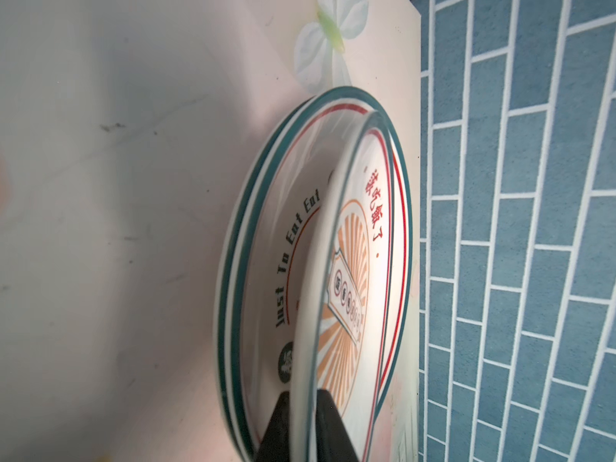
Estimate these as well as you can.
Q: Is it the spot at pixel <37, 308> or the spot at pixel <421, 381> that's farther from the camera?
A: The spot at pixel <421, 381>
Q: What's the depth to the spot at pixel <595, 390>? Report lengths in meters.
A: 0.342 metres
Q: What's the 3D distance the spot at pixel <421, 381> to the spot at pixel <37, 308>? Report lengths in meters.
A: 0.586 metres
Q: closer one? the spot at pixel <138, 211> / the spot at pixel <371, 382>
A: The spot at pixel <138, 211>
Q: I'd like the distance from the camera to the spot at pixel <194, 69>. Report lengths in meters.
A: 0.096 metres
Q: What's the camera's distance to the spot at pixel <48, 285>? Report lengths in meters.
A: 0.064 metres
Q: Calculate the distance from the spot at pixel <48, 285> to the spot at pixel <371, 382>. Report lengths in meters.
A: 0.208 metres
